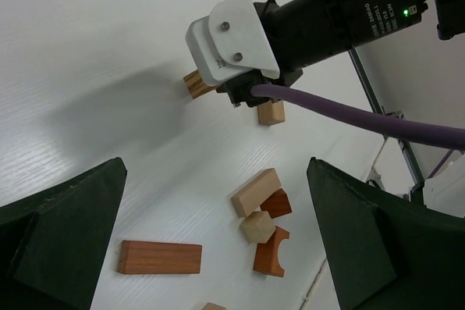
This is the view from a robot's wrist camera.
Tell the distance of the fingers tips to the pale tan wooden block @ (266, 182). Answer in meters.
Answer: 0.301
